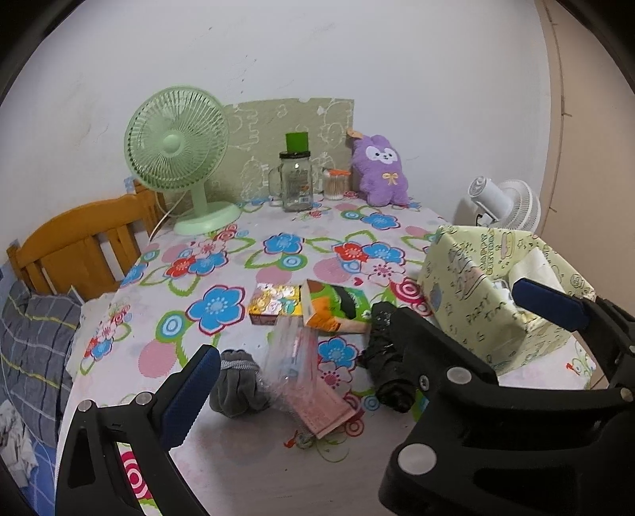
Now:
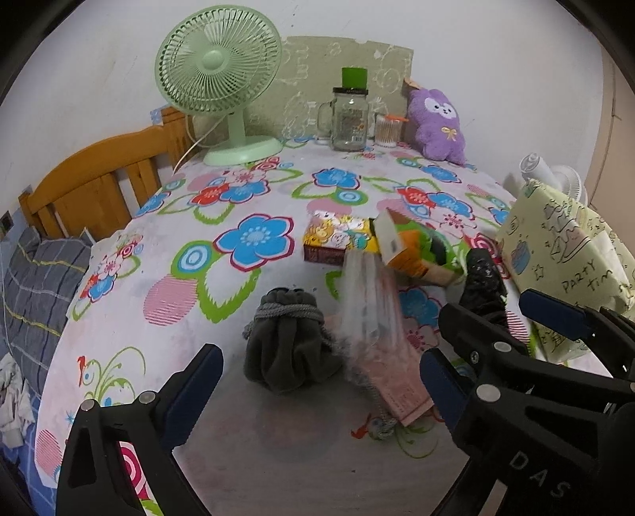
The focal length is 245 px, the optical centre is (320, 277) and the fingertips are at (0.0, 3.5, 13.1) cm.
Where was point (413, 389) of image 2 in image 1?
[324, 413]
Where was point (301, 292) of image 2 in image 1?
[241, 352]
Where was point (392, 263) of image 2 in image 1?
[309, 323]
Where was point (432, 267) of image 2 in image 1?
[344, 321]
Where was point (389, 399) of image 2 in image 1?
[306, 420]
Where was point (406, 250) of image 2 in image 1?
[317, 314]
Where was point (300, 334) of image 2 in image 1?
[241, 379]
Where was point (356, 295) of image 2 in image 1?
[277, 351]
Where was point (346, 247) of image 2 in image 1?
[279, 313]
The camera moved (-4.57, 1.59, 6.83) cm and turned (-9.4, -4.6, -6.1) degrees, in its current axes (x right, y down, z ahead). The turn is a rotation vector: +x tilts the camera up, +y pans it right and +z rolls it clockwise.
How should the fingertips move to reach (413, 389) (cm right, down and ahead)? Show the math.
Match in image 1: (324, 413)
Lens distortion: too large to triangulate
Estimated depth ≈ 12.3 cm
Right of the camera ≈ 5.4 cm
Down from the camera ≈ 6.4 cm
From the fingertips = (right, down, depth) - fingertips = (5.4, 6.4, 12.3) - (0.0, 3.5, 13.1) = (5.4, 2.9, -0.8) cm
Would closing now pinch that exact spot? no
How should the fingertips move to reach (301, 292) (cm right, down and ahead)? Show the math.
Match in image 1: (241, 352)
Lens distortion: too large to triangulate
Estimated depth ≈ 14.2 cm
Right of the camera = (x - centre x) * depth / focal length = (301 - 320) * 14.2 / 245 = -1.1 cm
Down from the camera = (y - centre y) * depth / focal length = (292 - 277) * 14.2 / 245 = 0.9 cm
From the fingertips = (right, down, depth) - fingertips = (-1.1, 0.9, 14.2) - (0.0, 3.5, 13.1) = (-1.1, -2.6, 1.1) cm
Would closing now pinch that exact spot? no
